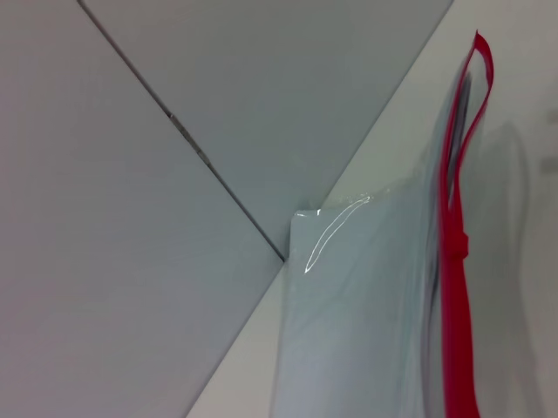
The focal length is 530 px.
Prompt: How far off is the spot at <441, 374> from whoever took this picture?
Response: 32.4 centimetres

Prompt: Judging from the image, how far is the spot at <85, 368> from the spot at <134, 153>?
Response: 14.3 centimetres

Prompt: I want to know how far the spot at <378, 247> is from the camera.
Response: 42.0 centimetres

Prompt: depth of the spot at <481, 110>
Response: 47.3 centimetres

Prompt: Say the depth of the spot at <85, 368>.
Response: 34.6 centimetres

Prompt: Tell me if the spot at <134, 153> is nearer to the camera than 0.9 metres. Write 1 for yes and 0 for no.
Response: 1

